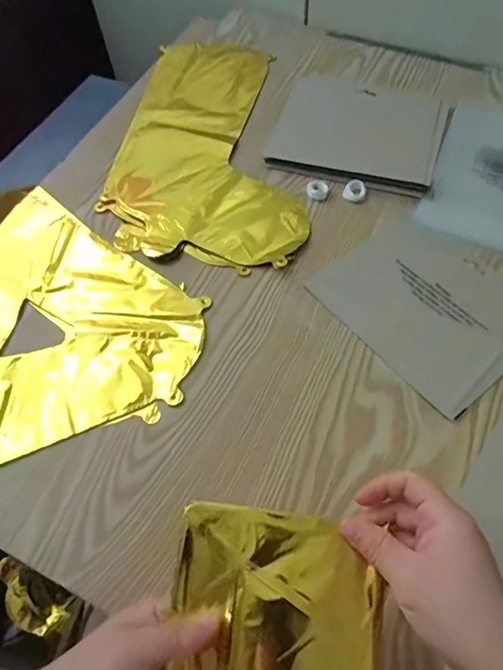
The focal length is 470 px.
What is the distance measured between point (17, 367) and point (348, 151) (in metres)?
0.46

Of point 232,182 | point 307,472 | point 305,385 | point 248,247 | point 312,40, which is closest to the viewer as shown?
point 307,472

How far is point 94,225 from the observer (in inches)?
21.73

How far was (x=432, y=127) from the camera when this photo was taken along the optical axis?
59.4 centimetres

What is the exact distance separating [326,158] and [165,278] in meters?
0.26

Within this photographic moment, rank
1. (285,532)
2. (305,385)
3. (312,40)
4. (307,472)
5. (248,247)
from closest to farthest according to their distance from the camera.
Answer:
(285,532) → (307,472) → (305,385) → (248,247) → (312,40)

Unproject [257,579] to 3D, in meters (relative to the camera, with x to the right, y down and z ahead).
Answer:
(0.003, 0.146, 0.281)

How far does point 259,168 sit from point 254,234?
4.54 inches

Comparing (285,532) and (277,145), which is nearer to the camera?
(285,532)

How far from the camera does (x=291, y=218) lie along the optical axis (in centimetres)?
53.8

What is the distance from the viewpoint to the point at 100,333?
0.47 metres

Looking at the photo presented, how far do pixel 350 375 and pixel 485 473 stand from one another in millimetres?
135

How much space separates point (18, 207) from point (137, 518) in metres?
0.40

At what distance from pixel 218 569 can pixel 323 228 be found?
14.56 inches

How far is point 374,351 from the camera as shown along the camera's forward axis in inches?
17.68

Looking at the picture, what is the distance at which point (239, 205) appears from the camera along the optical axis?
0.55 metres

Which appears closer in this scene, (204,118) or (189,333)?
(189,333)

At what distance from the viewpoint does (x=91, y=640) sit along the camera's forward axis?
0.902 feet

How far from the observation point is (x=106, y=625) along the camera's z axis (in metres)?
0.28

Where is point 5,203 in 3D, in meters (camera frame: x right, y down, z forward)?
(-0.299, -0.160, 0.575)

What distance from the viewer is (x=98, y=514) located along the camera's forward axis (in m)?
0.38

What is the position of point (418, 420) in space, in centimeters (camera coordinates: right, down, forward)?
(14.5, 7.4, 40.9)

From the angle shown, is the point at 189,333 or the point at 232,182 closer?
the point at 189,333
